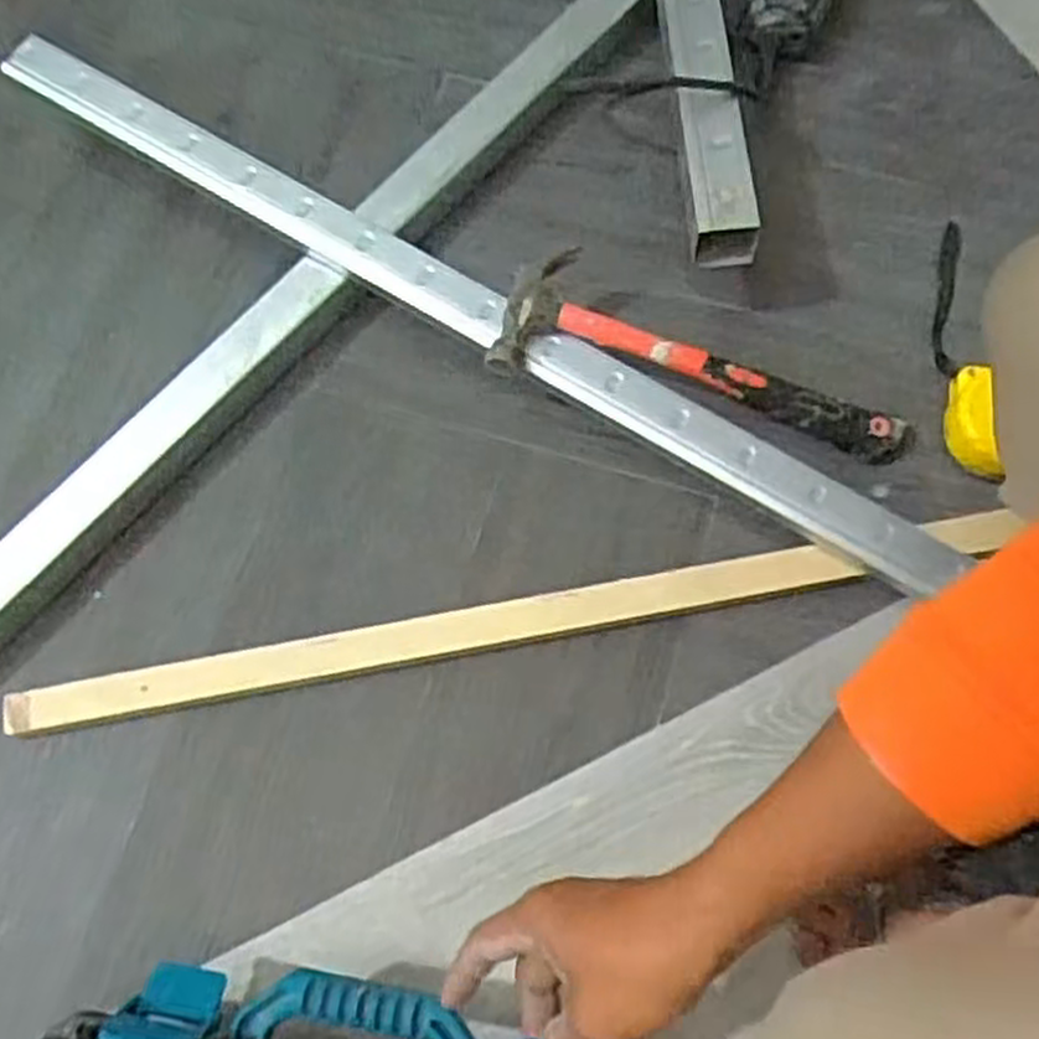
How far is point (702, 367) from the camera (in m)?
0.66
